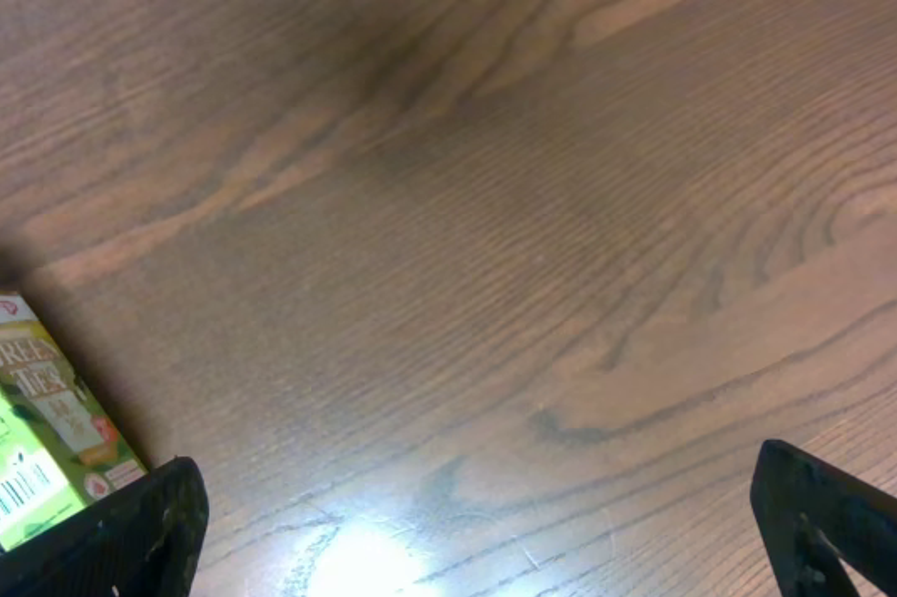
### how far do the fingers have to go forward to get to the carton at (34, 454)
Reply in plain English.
It's 0.113 m.

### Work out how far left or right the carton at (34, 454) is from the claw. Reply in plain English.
Roughly 0.191 m left.

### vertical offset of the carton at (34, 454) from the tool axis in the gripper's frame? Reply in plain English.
The gripper should go 0.089 m down.

